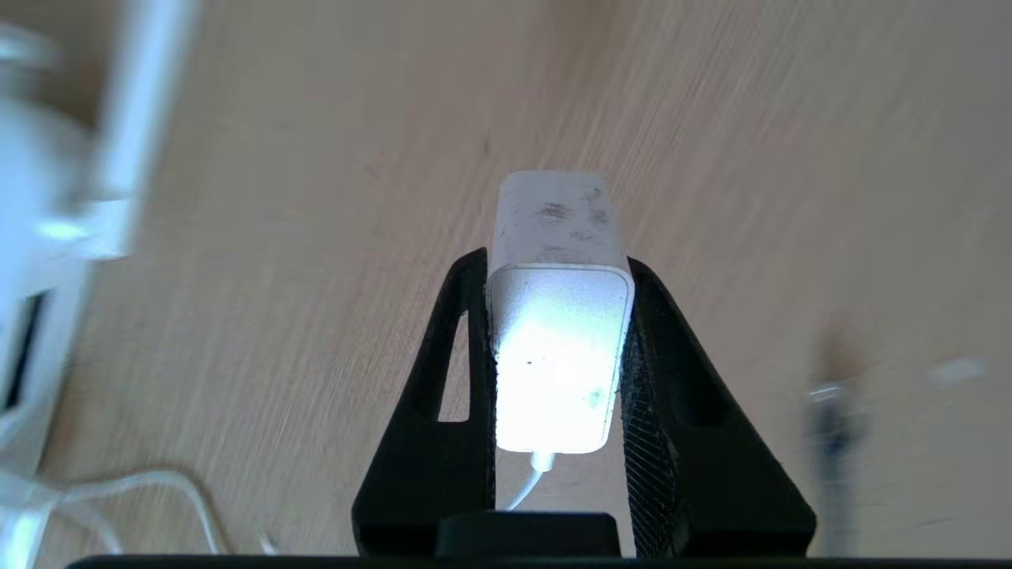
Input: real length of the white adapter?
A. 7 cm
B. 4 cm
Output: A. 7 cm
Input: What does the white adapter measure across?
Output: 3 cm
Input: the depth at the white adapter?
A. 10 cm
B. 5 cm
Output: A. 10 cm
